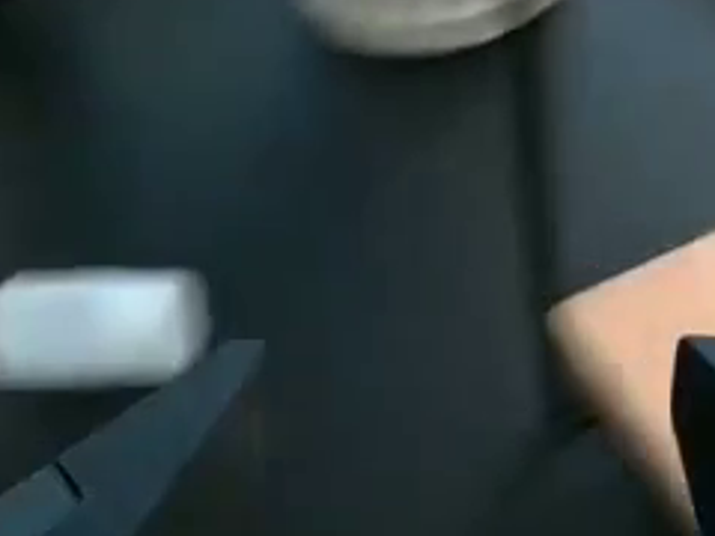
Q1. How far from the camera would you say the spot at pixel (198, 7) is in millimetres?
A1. 499

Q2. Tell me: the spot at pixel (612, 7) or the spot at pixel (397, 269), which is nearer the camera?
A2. spot at pixel (397, 269)

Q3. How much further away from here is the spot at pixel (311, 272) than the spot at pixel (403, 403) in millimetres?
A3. 49

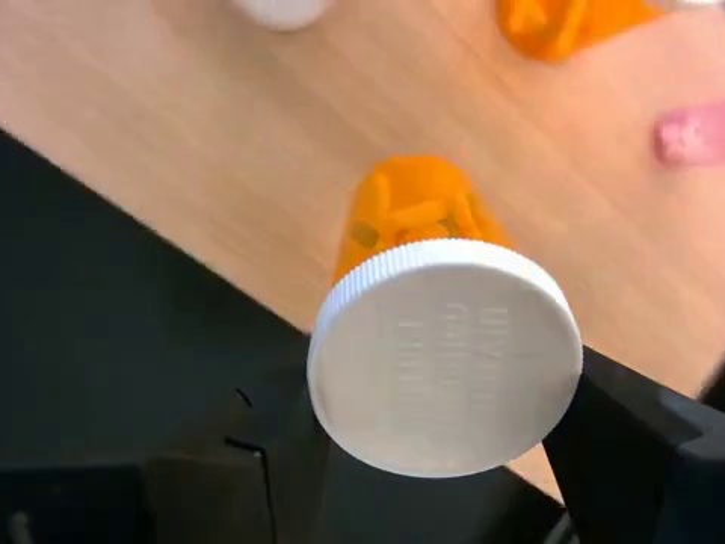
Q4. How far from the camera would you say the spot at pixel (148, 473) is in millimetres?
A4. 38

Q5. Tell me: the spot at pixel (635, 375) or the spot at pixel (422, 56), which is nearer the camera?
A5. spot at pixel (635, 375)

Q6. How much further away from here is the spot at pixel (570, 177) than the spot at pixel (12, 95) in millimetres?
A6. 36

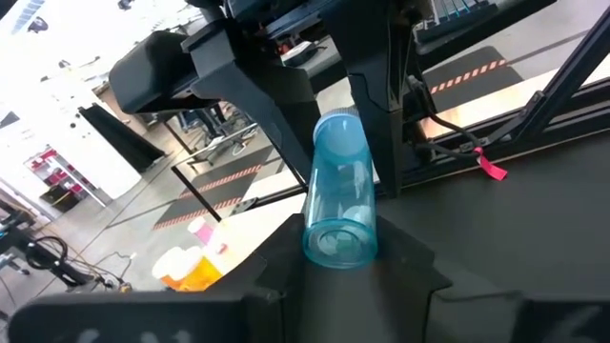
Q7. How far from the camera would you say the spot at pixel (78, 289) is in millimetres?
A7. 2678

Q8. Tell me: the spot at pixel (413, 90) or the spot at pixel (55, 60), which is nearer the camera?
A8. spot at pixel (413, 90)

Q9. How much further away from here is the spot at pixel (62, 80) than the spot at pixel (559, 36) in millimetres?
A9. 2319

